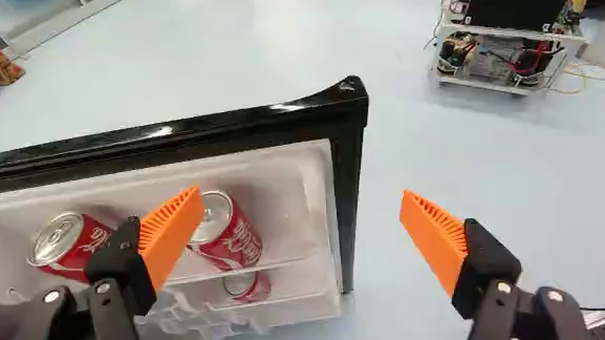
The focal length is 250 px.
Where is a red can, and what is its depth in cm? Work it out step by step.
Location: (65, 243)
Opposite edges: (53, 273), (84, 214)
Span in the image = sqrt((84 - 53)^2 + (273 - 214)^2) = 67 px
Actual span: about 6.5 cm
Depth = focal length * actual span / span in the image = 250 * 6.5 / 67 = 24.3 cm
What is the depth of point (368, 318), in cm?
72.6
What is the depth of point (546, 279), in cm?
73.4
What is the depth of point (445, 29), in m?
1.142
